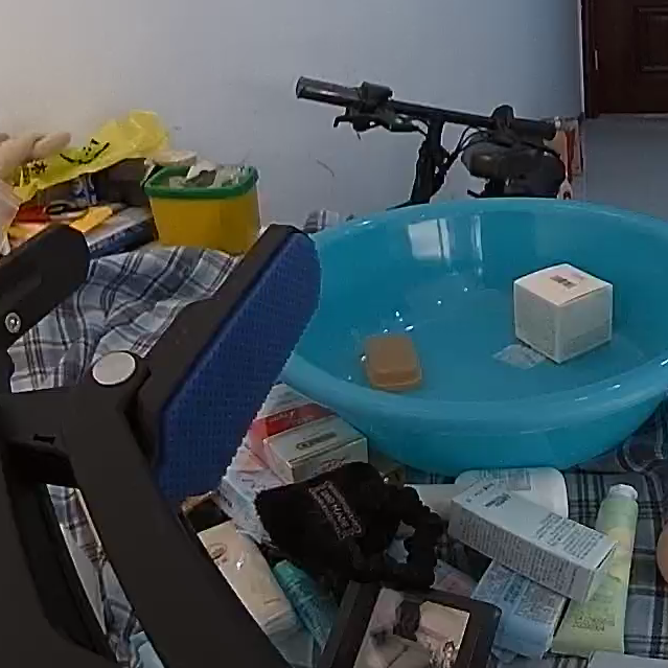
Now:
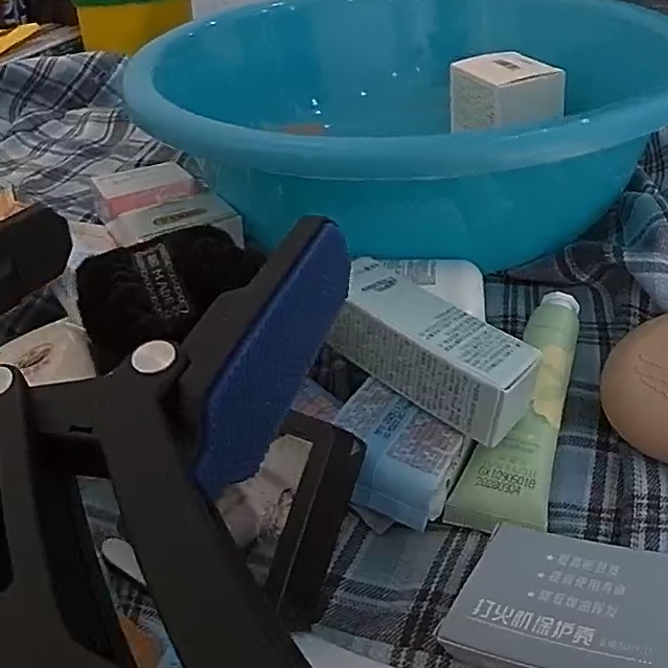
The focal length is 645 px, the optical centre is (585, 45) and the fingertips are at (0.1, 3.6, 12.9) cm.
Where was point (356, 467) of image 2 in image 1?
[496, 625]
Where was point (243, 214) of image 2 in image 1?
[366, 435]
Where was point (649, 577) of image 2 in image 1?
out of view
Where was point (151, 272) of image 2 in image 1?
[328, 506]
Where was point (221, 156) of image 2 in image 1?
[357, 413]
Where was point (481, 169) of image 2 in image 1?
[566, 424]
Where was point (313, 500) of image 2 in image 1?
[472, 652]
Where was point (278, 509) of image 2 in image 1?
[442, 655]
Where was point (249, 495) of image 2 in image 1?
[423, 649]
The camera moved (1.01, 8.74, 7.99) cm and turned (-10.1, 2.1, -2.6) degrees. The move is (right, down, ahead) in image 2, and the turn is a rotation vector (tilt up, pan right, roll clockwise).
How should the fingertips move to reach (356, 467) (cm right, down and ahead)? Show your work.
In image 1: (496, 625)
Lens distortion: noticeable, but triangulation still works here
With the camera's turn undone = (496, 625) rotated by (10.1, -2.1, 2.6) degrees = (464, 444)
Disparity in x = 464 - 356 = 108 px
Pixels from centre = 464 - 585 = -121 px
Depth = (focal length * move right - pixels from centre * move ahead) / disparity = (645 * 1.01 - (-121) * 7.99) / 108 = (651.45 - (-966.79)) / 108 = 1618.24 / 108 = 15.0 cm
Right of the camera ~ -6.7 cm
Down from the camera ~ 12.3 cm
Offset = (right, down, depth) - fingertips = (-6.7, 12.3, 15.0) - (0.1, 3.6, 12.9) = (-6.8, 8.7, 2.1) cm
Would closing now pinch that exact spot? no
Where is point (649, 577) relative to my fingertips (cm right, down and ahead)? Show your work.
In image 1: out of view, so can't triangulate
Estimated depth ~ 12.8 cm
Right of the camera ~ 1.7 cm
Down from the camera ~ 14.2 cm
Offset = (right, down, depth) - fingertips = (1.7, 14.2, 12.8) - (0.1, 3.6, 12.9) = (1.6, 10.6, -0.1) cm
Would closing now pinch that exact spot? no
